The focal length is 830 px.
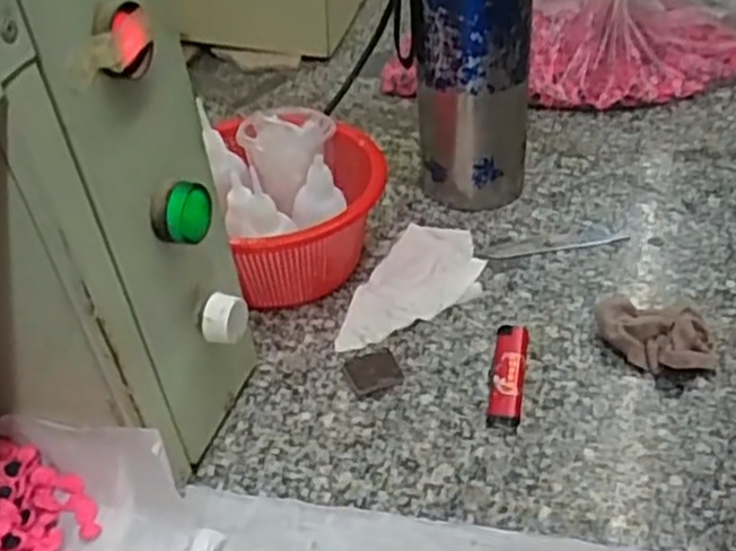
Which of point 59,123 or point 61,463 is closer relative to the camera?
point 59,123

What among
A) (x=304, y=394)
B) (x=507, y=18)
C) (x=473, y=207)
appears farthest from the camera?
(x=473, y=207)

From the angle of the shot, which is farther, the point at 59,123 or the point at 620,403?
the point at 620,403

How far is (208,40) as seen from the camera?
35.38 inches

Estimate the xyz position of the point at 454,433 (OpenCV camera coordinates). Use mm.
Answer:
(50, 90, 459)

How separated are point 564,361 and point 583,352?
14 millimetres

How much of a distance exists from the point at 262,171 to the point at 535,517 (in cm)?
29.5

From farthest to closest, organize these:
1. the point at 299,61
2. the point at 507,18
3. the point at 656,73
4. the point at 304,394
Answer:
1. the point at 299,61
2. the point at 656,73
3. the point at 507,18
4. the point at 304,394

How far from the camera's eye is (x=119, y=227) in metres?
0.36

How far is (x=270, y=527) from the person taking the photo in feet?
1.38

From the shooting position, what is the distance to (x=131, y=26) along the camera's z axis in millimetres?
340

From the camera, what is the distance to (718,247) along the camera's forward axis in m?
0.57

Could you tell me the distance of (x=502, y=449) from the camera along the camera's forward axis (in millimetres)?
446

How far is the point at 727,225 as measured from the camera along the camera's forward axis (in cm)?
59.5

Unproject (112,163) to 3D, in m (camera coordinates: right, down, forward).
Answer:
(-0.101, -0.044, 0.355)

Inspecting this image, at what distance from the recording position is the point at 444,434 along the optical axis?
1.506ft

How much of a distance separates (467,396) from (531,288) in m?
0.11

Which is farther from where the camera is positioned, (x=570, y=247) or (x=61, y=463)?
(x=570, y=247)

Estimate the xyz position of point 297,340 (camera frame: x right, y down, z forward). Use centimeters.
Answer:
(-4.2, 4.3, 53.2)

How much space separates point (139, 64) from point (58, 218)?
7.0 cm

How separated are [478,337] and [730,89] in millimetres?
418

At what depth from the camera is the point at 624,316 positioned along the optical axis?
1.623 feet

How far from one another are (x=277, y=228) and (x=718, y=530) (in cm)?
30.8
